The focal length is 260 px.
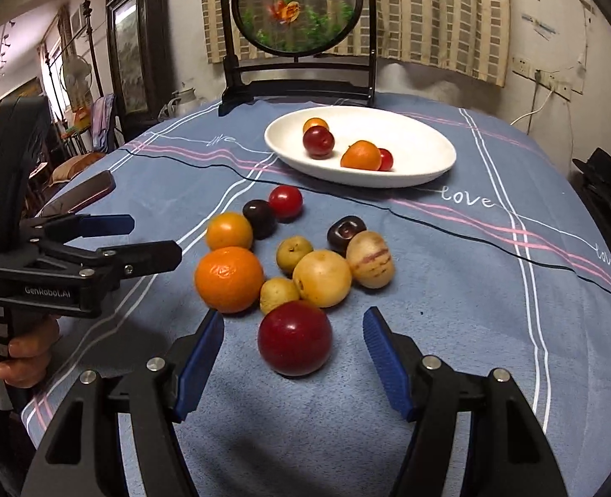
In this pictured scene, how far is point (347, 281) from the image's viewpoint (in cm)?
15.6

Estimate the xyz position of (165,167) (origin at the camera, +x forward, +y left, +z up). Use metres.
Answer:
(0.336, 0.211, 0.123)

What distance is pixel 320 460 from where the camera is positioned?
9.9cm

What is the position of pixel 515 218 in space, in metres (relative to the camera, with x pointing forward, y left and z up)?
(0.211, -0.231, 0.032)

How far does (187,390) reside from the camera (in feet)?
0.216

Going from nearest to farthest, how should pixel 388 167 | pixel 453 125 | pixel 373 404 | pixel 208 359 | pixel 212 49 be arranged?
pixel 208 359 < pixel 373 404 < pixel 388 167 < pixel 453 125 < pixel 212 49

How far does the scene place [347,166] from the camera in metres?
0.250

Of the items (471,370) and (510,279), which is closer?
(471,370)

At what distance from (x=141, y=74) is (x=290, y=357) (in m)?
1.823

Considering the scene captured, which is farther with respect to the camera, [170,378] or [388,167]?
[388,167]

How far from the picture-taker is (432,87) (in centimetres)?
86.6

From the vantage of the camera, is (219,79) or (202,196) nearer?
(202,196)

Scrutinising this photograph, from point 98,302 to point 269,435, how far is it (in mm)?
107

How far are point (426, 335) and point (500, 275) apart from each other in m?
0.095

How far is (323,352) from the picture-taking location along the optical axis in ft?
0.400

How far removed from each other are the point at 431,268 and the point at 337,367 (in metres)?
0.105

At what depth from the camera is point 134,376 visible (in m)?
0.061

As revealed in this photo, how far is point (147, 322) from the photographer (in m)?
0.158

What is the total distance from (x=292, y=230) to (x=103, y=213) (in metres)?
0.267

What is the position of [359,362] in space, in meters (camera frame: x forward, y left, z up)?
(0.140, -0.032, -0.067)

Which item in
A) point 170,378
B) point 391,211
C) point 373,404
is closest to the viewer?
point 170,378

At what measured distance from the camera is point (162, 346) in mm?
146

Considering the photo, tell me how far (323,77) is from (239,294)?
122.7 centimetres
